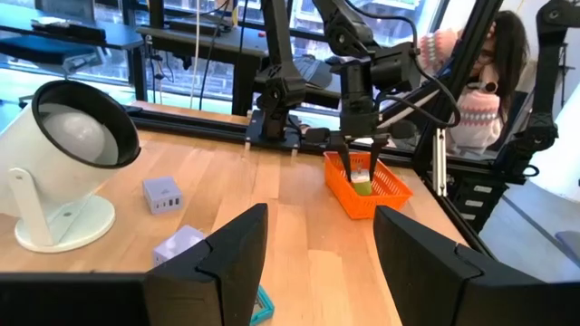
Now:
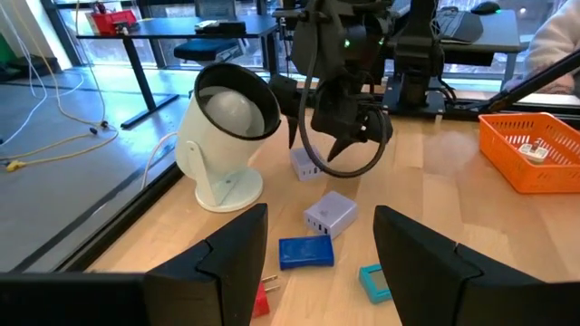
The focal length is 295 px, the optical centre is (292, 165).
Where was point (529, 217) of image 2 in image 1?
[357, 240]
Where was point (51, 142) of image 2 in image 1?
out of view
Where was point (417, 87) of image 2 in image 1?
[276, 122]
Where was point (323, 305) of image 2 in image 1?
out of view
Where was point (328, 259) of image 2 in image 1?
hidden
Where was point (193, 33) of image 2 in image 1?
[30, 28]
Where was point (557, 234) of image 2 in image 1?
[375, 252]
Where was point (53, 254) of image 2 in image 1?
out of view
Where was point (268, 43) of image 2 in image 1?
[135, 57]
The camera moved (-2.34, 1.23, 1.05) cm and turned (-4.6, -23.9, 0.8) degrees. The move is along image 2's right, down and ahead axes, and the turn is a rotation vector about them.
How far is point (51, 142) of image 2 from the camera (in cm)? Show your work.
In image 1: out of view, so can't triangulate
Depth by eye ≈ 248.1 cm
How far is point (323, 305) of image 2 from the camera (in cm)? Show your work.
In image 1: out of view, so can't triangulate
Depth by eye ≈ 29.7 cm
